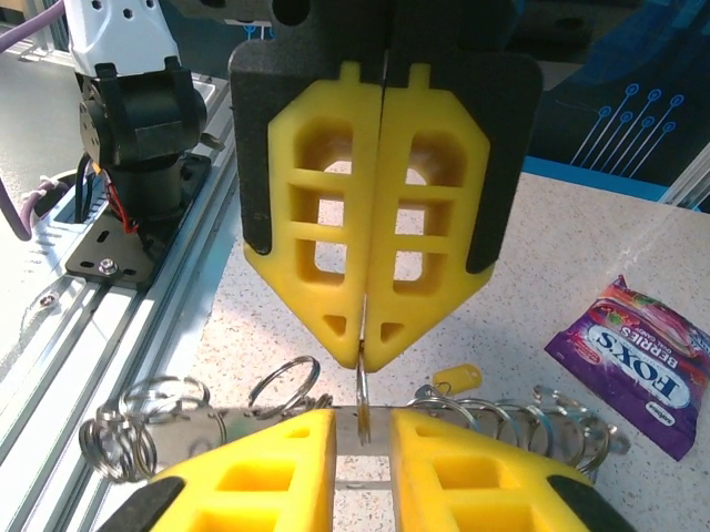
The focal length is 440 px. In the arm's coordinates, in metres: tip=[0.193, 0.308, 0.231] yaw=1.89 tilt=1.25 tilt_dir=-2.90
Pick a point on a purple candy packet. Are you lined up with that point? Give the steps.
Purple candy packet: pixel (635, 351)
Where the gripper would land, going straight down: (345, 463)
Error right in the image ≈ 0.311 m
Error up in the image ≈ 0.192 m
Image right, in the arm's axes = (cos(yaw), sin(yaw)) = (cos(1.89), sin(1.89)) = (-0.314, 0.949)
Image up, in the arm's axes = (-sin(yaw), cos(yaw)) = (-0.949, -0.314)
Move = error right · image right + error up · image up = 0.311 · (-0.314, 0.949) + 0.192 · (-0.949, -0.314) = (-0.280, 0.235) m
Target = tip + move = (0.193, 0.308) + (-0.280, 0.235) = (-0.087, 0.543) m
Distance to move = √((-0.280)² + 0.235²) = 0.366 m
Lined up (within 0.02 m)? 0.366 ≥ 0.02, so no
